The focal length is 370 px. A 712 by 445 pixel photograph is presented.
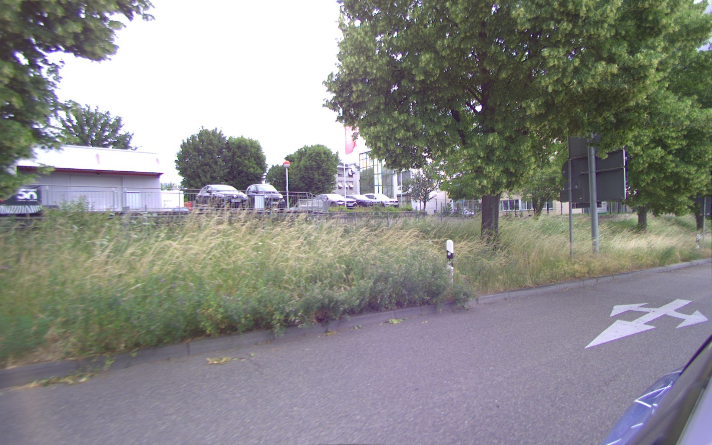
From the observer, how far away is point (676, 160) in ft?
54.5

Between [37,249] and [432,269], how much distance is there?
594 centimetres

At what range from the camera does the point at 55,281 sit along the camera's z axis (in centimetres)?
483

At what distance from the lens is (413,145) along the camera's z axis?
909 centimetres

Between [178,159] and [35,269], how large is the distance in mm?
55383

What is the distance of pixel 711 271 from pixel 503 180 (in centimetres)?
946

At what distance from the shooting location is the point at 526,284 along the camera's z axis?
8.40 meters

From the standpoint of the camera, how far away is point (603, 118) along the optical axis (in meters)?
9.40

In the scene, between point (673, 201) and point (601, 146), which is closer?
point (601, 146)

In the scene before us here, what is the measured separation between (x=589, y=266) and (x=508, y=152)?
13.5ft

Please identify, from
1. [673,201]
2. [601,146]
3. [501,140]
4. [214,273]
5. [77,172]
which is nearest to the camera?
[214,273]

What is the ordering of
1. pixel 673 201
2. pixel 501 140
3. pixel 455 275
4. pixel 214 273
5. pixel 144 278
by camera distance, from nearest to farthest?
pixel 144 278
pixel 214 273
pixel 455 275
pixel 501 140
pixel 673 201

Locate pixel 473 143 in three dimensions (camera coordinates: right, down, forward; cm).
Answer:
(310, -183, 935)

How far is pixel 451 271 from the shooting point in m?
7.02

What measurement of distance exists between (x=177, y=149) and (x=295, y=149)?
18543 millimetres

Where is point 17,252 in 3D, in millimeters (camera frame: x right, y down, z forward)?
(-4779, 467, 5269)

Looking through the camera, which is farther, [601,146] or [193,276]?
[601,146]

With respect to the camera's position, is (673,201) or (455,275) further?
(673,201)

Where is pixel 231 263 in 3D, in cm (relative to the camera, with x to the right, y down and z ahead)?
(-165, 59, 505)

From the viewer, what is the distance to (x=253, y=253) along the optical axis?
5901 millimetres

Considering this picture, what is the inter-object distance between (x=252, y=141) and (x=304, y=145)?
10020 mm

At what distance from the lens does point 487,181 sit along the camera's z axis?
8.24 meters

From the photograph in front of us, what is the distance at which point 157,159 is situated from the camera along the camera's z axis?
36406mm
